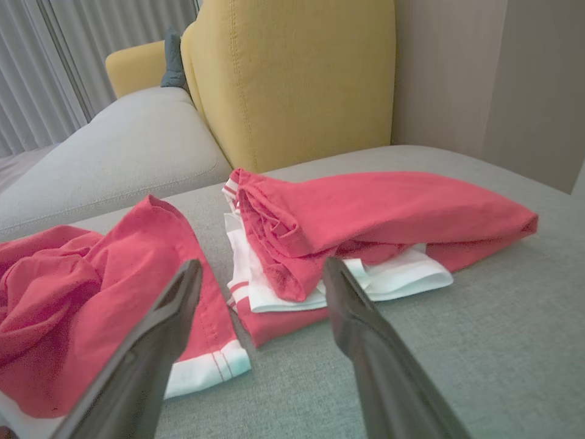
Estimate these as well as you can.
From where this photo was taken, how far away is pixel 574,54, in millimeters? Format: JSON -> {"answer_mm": 464}
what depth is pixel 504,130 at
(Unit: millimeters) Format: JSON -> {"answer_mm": 483}
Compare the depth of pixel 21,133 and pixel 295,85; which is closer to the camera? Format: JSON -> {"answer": "pixel 295,85"}
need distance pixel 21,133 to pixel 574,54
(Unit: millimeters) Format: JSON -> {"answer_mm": 4215}
